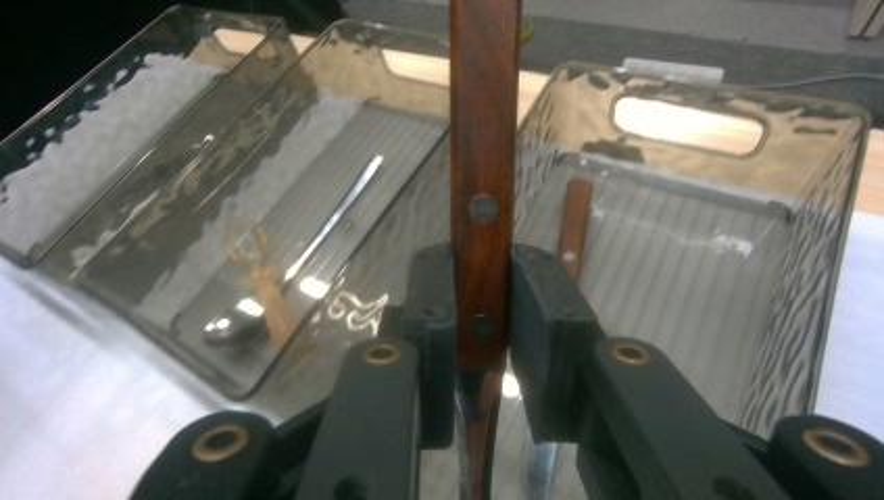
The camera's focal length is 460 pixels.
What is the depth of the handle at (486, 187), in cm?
8.9
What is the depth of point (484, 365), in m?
0.09
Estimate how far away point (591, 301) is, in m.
0.27
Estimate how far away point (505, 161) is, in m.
0.08
